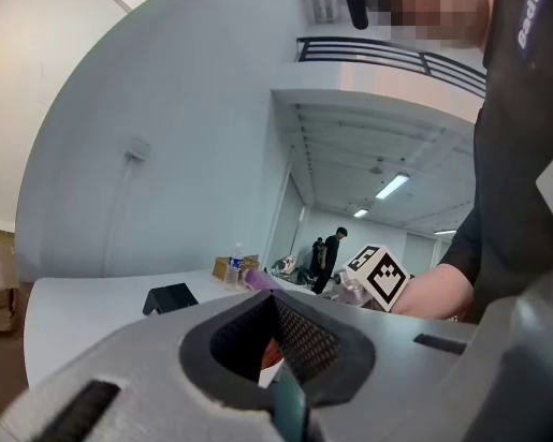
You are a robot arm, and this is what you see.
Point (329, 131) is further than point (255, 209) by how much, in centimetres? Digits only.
38.0

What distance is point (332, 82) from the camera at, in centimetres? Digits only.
112.9

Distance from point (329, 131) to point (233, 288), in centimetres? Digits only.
229.6

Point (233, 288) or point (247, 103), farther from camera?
point (247, 103)

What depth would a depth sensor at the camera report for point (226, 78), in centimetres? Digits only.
77.2

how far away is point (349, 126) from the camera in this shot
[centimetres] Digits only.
183.2

